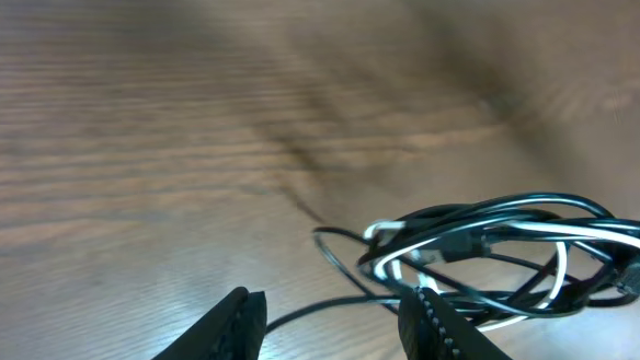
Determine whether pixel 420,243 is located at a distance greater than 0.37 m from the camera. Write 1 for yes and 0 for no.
0
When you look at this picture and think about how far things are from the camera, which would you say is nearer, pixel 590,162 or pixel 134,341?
Pixel 134,341
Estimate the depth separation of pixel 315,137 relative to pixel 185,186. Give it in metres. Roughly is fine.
0.05 m
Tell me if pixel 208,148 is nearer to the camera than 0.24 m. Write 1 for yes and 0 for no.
0
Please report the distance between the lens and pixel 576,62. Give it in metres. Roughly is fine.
0.53 m
